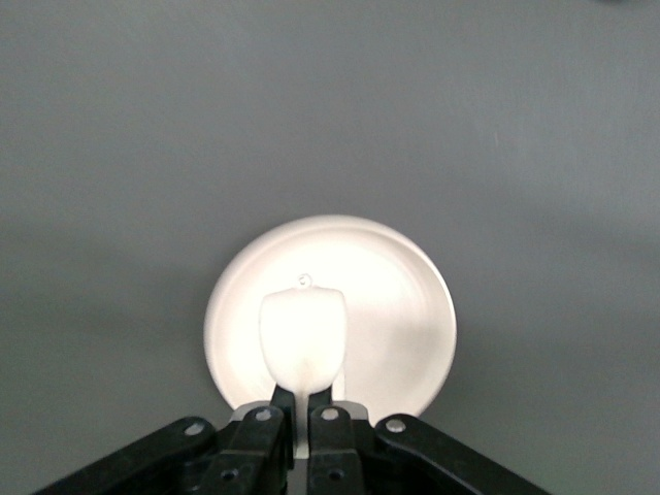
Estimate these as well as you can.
Q: Verify: the white spatula at (301, 336) has smaller depth from the camera than the round cream plate at (402, 309). True or false?
A: True.
Q: Verify: the spot at (133, 125) has smaller depth from the camera than the spot at (160, 455). True or false?
A: False.
Q: Verify: the spot at (311, 88) has smaller depth from the camera than the spot at (565, 287). True or false?
A: True.
Q: camera to the spot at (529, 75) distance pls
I need it in inches.
A: About 12.2 in.
Q: Range to the spot at (423, 344), in inches?
A: About 13.1 in.
Q: In this picture, how far from the camera is the spot at (552, 212), in inches?
A: About 13.2 in.
